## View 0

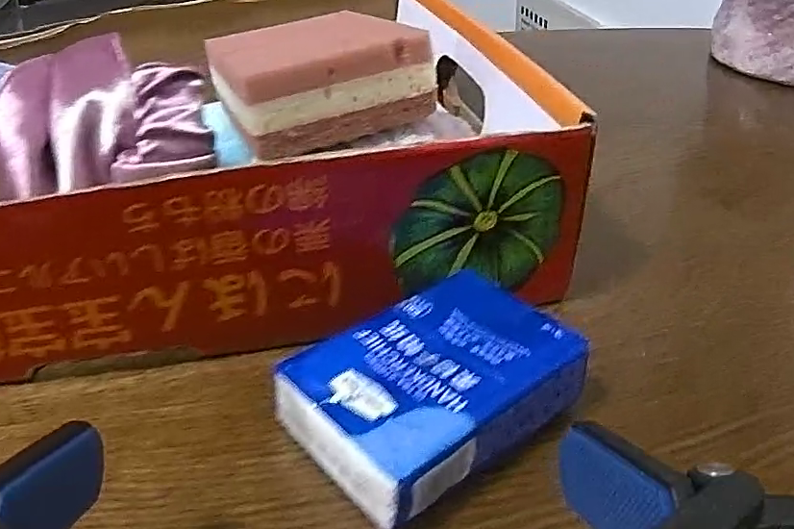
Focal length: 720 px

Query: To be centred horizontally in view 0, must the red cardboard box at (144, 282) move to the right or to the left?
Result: right
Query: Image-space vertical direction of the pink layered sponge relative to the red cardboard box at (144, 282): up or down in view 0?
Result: up
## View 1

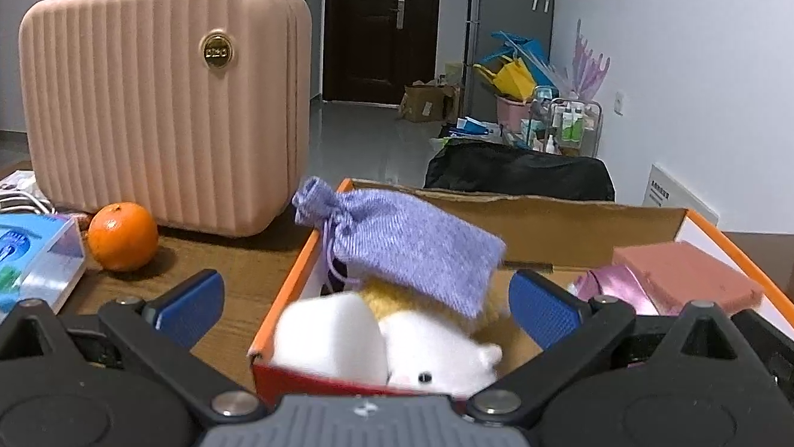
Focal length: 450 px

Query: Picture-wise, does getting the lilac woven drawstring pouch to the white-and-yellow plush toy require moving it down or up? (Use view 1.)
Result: down
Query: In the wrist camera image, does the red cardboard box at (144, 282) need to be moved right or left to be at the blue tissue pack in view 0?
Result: right
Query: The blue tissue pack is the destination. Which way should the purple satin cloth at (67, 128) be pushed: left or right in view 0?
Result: right
